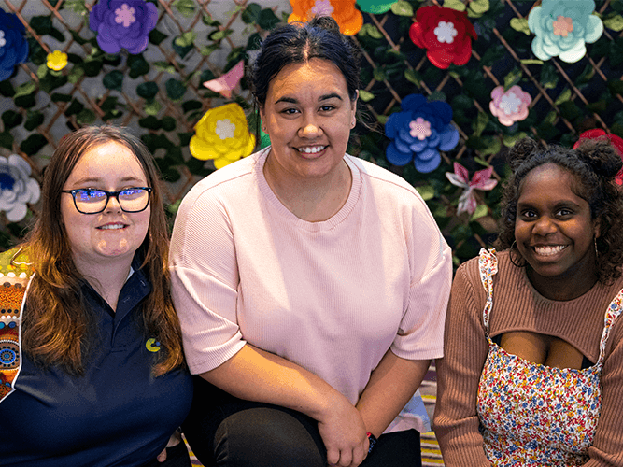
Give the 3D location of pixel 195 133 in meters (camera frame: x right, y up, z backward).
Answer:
(-0.44, 0.39, -2.37)

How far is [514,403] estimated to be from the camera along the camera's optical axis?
1216 mm

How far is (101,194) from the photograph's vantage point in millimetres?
1108

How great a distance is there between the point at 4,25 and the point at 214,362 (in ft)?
5.78

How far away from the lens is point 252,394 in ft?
3.95

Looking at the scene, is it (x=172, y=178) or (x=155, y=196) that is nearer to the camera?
(x=155, y=196)

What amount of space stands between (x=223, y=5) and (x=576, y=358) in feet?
6.13

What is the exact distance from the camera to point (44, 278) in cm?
109

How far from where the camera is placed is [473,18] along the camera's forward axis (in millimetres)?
2312

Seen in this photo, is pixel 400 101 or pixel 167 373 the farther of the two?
pixel 400 101

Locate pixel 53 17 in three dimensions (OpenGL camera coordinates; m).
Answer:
(-0.99, 0.83, -2.37)

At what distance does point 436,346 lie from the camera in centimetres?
130

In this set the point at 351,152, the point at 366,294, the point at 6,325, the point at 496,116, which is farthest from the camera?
the point at 496,116

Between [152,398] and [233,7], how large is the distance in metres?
1.75

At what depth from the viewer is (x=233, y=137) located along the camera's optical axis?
2.33 meters

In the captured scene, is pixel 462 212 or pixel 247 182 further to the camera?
pixel 462 212

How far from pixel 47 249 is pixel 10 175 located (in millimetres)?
1476

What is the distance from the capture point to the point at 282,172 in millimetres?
1273

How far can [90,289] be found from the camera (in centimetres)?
114

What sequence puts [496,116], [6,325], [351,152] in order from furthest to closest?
[496,116] → [351,152] → [6,325]

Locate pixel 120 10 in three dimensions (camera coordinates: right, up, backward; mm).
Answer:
(-694, 811, -2251)

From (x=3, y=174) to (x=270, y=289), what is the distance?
167 cm

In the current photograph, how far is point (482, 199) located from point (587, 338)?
1312 millimetres
